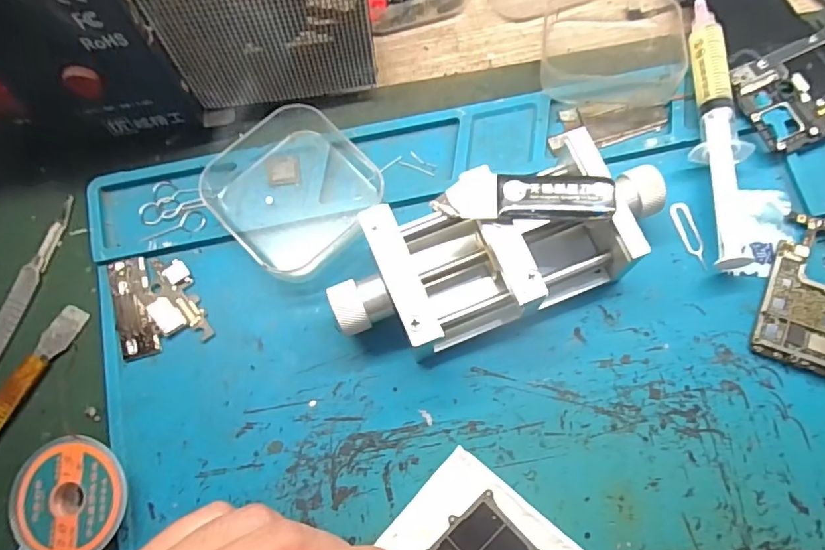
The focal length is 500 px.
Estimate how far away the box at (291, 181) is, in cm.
21.7
